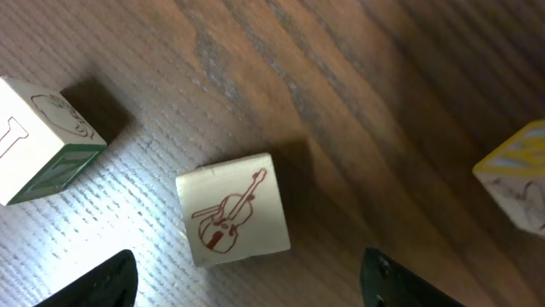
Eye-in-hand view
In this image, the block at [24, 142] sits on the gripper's left.
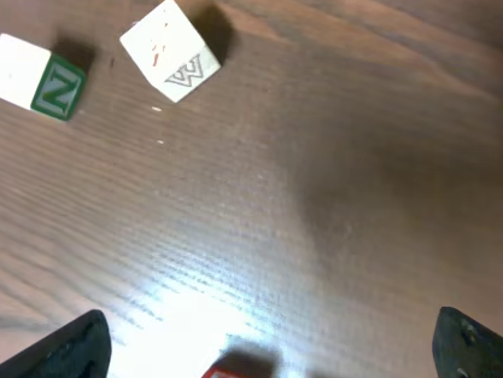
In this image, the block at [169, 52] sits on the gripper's left.
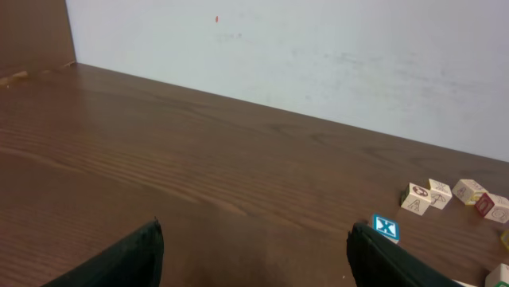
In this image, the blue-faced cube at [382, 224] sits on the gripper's right.
